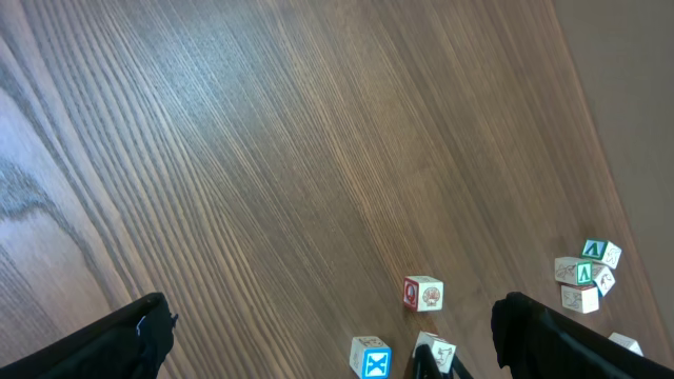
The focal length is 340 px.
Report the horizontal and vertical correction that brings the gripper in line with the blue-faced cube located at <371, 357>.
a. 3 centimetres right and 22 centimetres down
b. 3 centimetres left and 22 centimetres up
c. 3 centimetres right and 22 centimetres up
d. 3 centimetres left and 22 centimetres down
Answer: a
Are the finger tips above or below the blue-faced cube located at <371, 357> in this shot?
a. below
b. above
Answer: b
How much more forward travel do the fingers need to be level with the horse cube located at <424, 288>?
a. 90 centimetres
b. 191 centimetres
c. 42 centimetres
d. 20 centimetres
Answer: d
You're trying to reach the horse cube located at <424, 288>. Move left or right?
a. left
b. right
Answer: b
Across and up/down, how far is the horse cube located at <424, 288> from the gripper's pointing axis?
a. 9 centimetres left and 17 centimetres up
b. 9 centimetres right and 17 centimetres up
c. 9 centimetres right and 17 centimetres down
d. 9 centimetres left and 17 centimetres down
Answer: c
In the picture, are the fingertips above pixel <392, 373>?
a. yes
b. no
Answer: a
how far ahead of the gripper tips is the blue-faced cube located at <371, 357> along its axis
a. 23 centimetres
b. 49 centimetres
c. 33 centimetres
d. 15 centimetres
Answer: d
